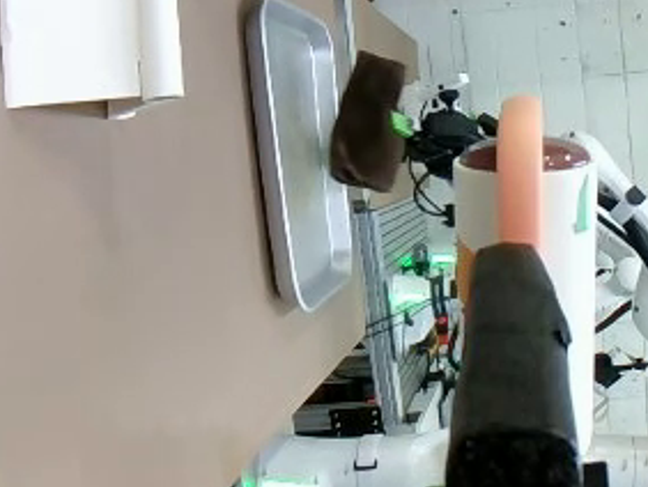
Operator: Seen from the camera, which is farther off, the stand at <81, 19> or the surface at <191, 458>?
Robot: The surface at <191, 458>
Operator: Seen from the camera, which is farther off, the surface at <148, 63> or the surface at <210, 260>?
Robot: The surface at <210, 260>
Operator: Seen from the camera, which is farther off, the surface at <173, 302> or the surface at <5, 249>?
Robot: The surface at <173, 302>
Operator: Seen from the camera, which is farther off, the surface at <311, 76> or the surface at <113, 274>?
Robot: The surface at <311, 76>
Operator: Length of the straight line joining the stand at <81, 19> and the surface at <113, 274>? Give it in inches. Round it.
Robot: 7 inches
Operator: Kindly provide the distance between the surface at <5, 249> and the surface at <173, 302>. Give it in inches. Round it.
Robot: 9 inches
